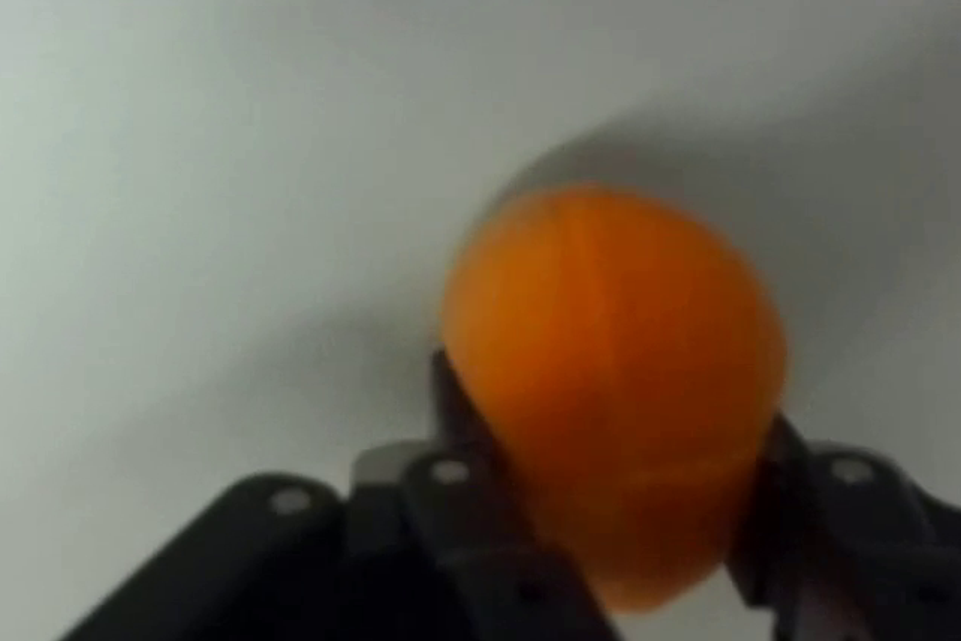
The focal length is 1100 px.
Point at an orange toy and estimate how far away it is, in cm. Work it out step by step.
Pixel: (608, 316)
Opposite edges: (540, 195), (724, 555)
Size in the image = sqrt((724 - 540)**2 + (555 - 195)**2) = 404 px
Real size ~ 5.5 cm
Depth = focal length * real size / size in the image = 1100 * 5.5 / 404 = 15.0 cm
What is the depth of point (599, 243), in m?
0.15
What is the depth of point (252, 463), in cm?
18.2
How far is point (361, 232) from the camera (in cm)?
17.2
